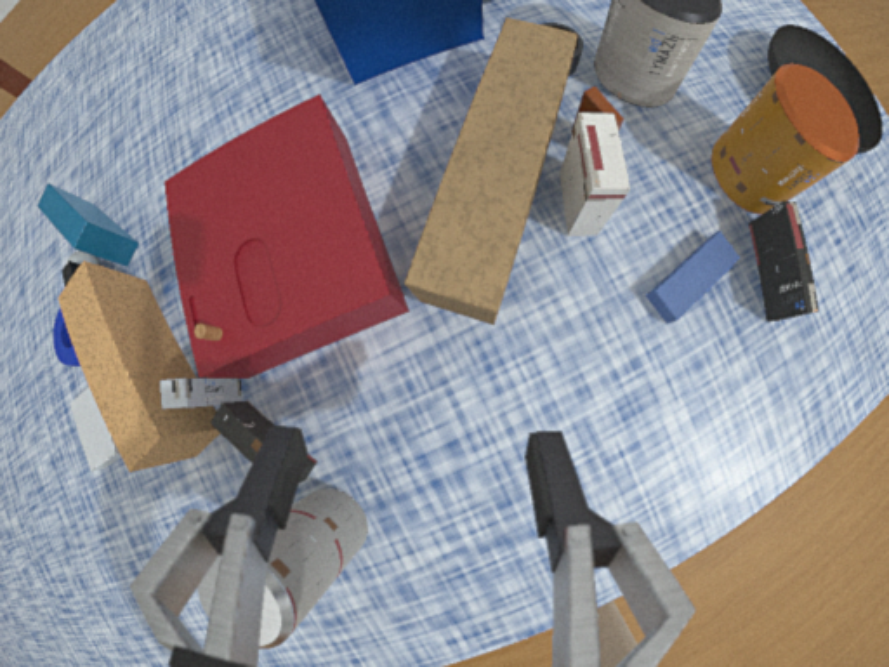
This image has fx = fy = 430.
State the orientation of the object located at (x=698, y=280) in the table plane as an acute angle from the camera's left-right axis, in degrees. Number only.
38
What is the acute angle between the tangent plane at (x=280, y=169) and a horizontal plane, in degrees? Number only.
0
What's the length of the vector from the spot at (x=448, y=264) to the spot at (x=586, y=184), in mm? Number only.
89
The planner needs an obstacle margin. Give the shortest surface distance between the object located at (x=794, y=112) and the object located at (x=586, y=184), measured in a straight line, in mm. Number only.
107
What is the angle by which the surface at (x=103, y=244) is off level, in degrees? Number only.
90
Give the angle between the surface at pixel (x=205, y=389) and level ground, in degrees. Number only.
90
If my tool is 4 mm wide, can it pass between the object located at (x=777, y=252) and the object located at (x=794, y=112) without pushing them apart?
Yes.
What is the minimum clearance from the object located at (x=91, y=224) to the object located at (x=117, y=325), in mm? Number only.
31
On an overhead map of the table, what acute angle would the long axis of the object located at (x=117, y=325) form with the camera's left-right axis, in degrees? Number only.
51
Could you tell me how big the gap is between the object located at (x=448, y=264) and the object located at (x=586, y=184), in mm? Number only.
13
